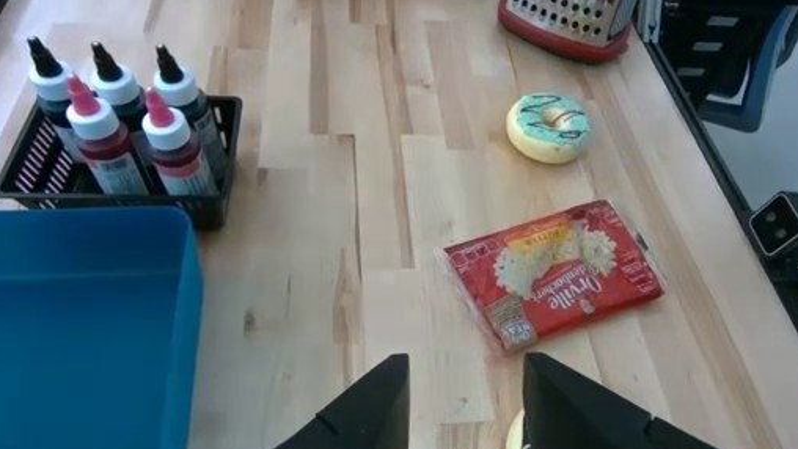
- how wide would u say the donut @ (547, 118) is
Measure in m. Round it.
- 0.08 m.
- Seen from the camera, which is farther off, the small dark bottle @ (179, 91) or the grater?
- The grater.
